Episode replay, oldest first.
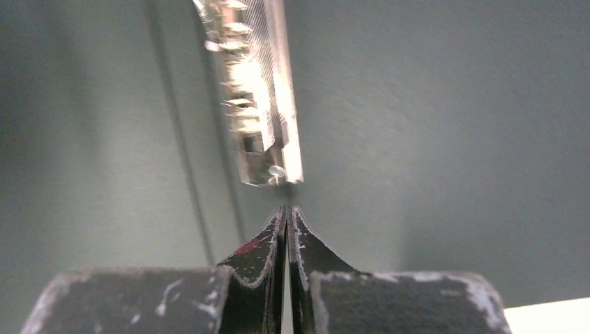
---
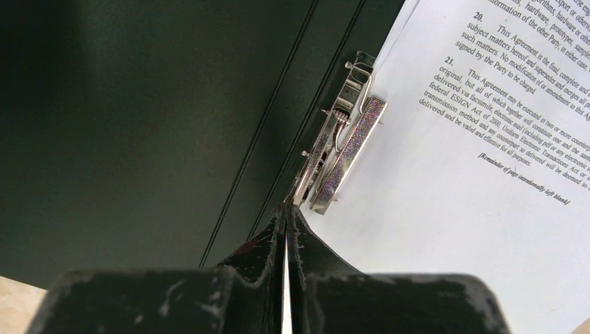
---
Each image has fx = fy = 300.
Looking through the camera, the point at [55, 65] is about 14.0 centimeters away.
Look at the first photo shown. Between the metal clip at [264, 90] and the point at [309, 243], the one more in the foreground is the point at [309, 243].
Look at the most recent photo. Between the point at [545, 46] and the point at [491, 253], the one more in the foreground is the point at [545, 46].
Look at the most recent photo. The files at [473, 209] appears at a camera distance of 17.9 centimeters.
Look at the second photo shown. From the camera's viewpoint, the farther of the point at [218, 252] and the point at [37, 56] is the point at [218, 252].
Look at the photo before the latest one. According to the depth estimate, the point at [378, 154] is 15.5 centimeters from the camera.
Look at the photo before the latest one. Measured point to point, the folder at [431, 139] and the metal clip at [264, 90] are 8.8 centimeters apart.
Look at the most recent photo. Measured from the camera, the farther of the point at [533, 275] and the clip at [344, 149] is the point at [533, 275].
